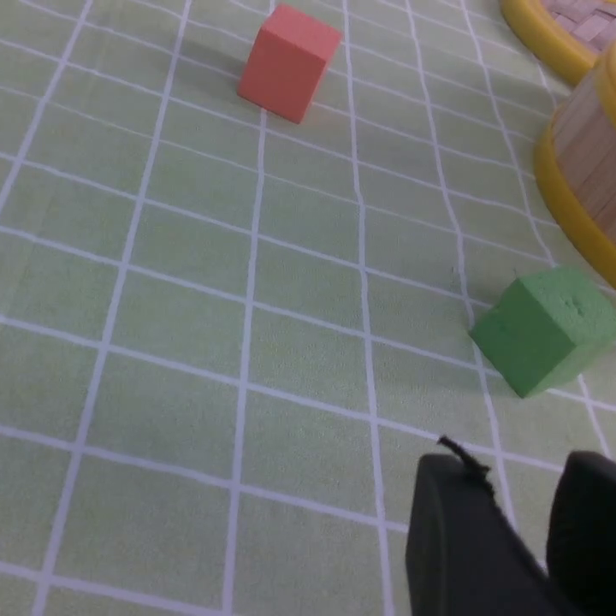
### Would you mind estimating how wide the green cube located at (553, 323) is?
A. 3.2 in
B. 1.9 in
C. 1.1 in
B. 1.9 in

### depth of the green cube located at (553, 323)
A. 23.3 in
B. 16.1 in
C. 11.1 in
C. 11.1 in

